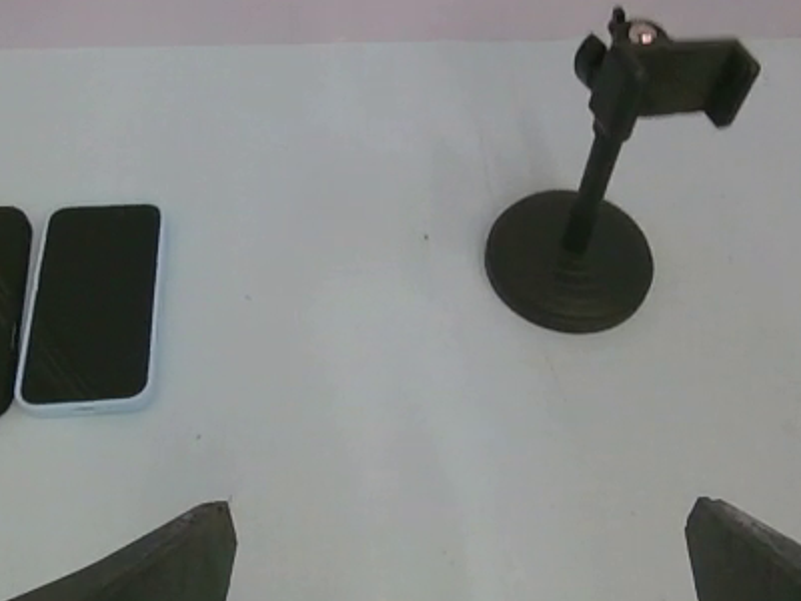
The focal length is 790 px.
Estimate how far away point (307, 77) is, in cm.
58.7
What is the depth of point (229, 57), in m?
0.589
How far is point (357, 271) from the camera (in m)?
0.507
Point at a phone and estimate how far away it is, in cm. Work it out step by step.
Pixel: (87, 361)
Endpoints: (28, 304), (156, 314)
Span in pixels = √((156 - 28)² + (314 - 304)²) = 128 px
Actual span ≈ 7.5 cm
Distance from the camera = focal length × actual span / span in pixels = 790 × 7.5 / 128 = 46.3 cm
